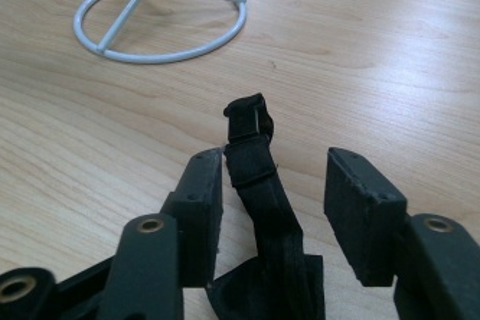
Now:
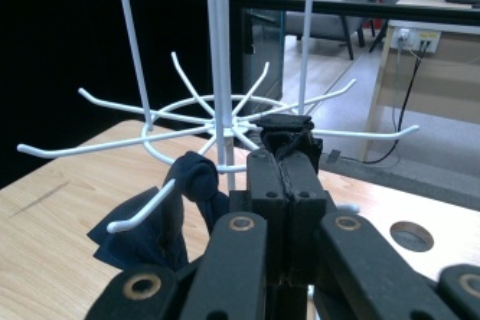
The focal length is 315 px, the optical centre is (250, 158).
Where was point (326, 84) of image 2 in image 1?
out of view
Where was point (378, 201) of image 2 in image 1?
out of view
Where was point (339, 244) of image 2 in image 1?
on the gripper
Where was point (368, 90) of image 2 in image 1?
out of view
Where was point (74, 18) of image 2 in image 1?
out of view
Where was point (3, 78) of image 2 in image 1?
out of view
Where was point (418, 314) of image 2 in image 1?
on the gripper
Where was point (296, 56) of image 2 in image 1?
out of view
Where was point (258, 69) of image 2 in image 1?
out of view
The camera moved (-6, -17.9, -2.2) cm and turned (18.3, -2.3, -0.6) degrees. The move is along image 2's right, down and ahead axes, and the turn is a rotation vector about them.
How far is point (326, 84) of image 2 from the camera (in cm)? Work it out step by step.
Same point in image 1: out of view, so can't triangulate
Estimated depth ≈ 251.1 cm
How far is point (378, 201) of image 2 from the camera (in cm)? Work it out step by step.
Same point in image 1: out of view, so can't triangulate
Estimated depth ≈ 43.3 cm
